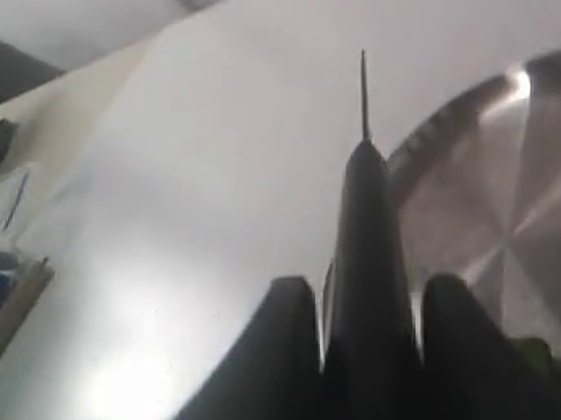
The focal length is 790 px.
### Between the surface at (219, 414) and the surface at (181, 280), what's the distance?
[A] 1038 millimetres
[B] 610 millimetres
B

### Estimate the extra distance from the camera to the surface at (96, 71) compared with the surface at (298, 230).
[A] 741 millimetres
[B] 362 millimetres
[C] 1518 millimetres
A

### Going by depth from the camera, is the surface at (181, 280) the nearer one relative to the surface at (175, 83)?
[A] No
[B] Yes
B

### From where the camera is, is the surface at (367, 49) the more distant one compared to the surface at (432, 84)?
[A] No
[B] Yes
B

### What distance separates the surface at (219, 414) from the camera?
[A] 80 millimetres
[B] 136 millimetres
A

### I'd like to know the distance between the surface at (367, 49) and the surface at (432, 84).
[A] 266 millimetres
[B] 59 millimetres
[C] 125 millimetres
C

